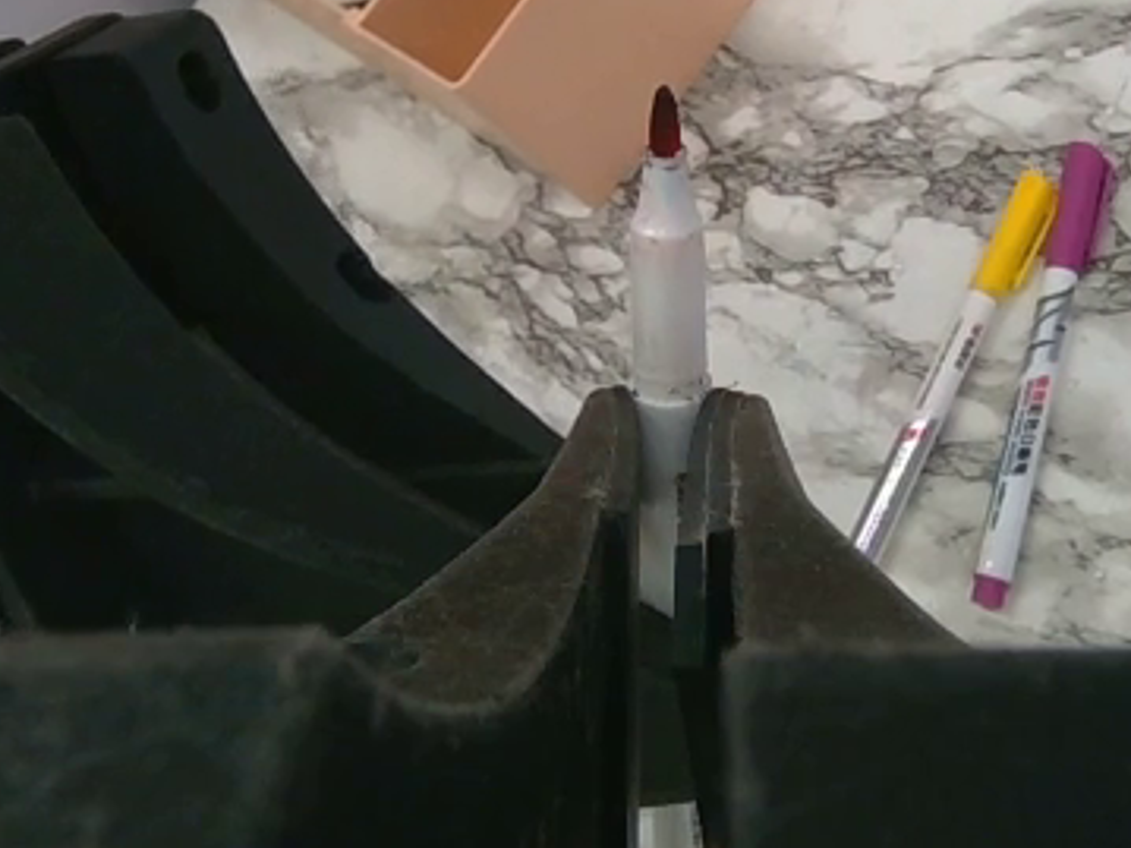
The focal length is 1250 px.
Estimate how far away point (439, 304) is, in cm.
47.8
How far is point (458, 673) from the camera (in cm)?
7.0
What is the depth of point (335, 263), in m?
0.164
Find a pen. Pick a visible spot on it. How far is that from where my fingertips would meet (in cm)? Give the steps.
Where the fingertips would meet: pixel (679, 417), depth ≈ 14.9 cm
Pen: pixel (1085, 171), depth ≈ 37.4 cm
Ahead = object depth - fingertip depth = 37.4 - 14.9 = 22.5 cm
Right of the fingertips ≈ 11.2 cm
Down from the fingertips ≈ -4.6 cm
Total distance = √(ahead² + right² + down²) = √(22.5² + 11.2² + (-4.6)²) = 25.6 cm
